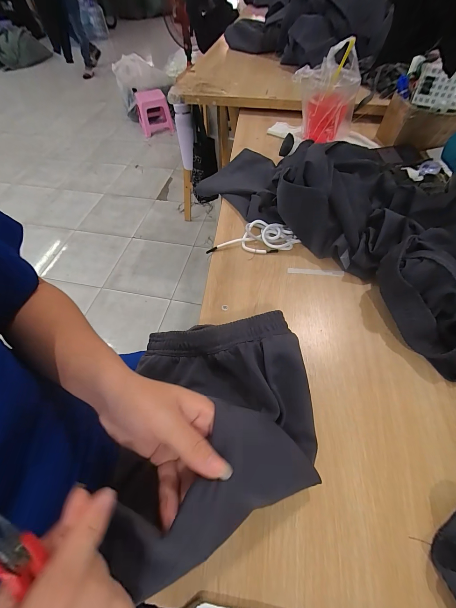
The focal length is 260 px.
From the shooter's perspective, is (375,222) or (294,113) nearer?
(375,222)

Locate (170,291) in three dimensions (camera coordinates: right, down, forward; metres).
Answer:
(-0.305, -0.066, 1.395)

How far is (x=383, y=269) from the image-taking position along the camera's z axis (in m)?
0.39

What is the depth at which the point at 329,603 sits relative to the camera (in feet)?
0.81

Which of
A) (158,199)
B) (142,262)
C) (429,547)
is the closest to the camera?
(429,547)

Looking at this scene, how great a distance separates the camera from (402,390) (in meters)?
0.35

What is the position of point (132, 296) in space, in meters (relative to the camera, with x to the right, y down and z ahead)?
(-0.514, -0.042, 1.415)

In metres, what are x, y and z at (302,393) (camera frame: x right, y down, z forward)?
(0.091, 0.110, 0.319)

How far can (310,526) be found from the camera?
274 mm

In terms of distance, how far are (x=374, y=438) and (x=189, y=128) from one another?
3.995 feet

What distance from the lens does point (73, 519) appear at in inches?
6.18

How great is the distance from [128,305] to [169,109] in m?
2.00

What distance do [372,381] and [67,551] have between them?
0.36 m

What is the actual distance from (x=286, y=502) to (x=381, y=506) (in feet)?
0.33

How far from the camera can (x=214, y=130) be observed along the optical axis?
110.4 centimetres

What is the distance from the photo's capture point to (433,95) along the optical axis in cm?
60.0

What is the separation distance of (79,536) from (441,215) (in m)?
0.62

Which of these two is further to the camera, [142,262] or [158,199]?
[158,199]

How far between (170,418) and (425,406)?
0.33 meters

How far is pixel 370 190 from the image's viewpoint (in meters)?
0.50

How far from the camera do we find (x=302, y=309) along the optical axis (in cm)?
43.2

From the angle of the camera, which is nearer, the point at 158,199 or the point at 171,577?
the point at 171,577

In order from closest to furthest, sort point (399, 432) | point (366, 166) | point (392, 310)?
point (399, 432) → point (392, 310) → point (366, 166)
